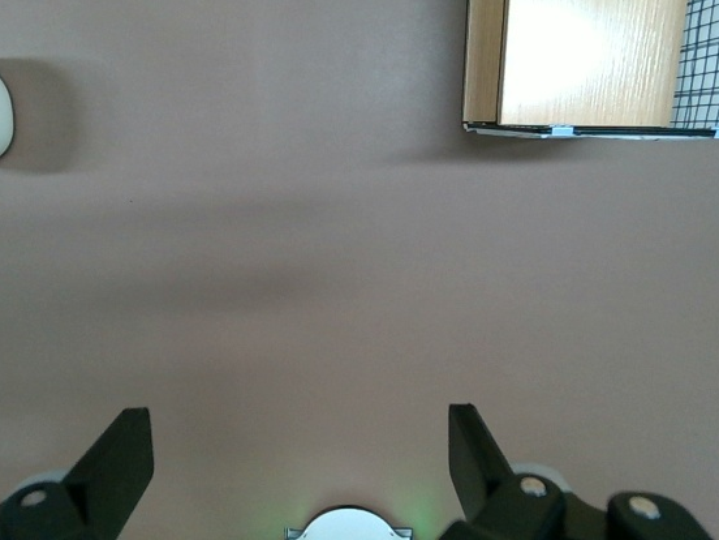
| required end effector move to reach the box at pixel (585, 25) | Right 23.0 centimeters, up 19.5 centimeters and forward 31.8 centimeters. |
